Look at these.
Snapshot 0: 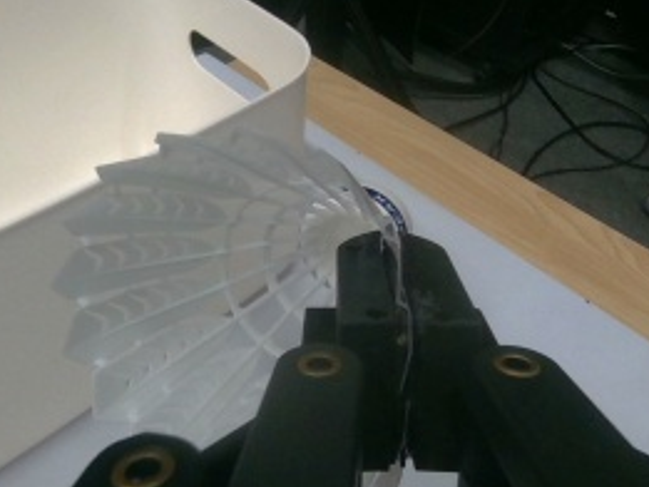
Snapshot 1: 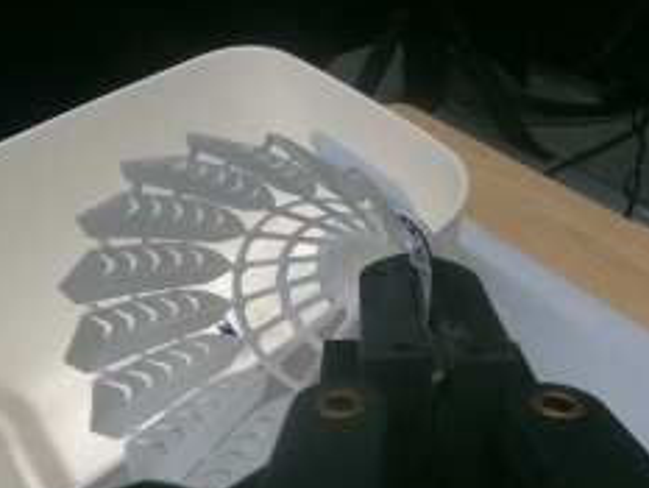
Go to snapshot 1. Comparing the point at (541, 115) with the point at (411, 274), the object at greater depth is the point at (541, 115).
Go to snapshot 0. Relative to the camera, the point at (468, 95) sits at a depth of 1.6 m.
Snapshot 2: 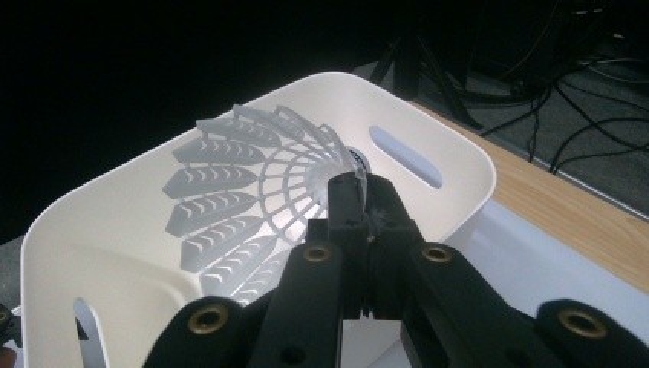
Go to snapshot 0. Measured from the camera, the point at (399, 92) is 1.5 m away.
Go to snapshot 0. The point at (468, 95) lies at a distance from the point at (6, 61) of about 1.5 m.
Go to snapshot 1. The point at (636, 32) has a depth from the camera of 1.4 m.
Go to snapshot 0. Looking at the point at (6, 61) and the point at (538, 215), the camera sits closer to the point at (6, 61).
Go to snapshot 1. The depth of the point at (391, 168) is 0.3 m.
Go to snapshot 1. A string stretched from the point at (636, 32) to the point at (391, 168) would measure 1.3 m.
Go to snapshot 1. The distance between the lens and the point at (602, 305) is 0.4 m.
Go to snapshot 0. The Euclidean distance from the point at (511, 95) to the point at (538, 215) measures 1.3 m.
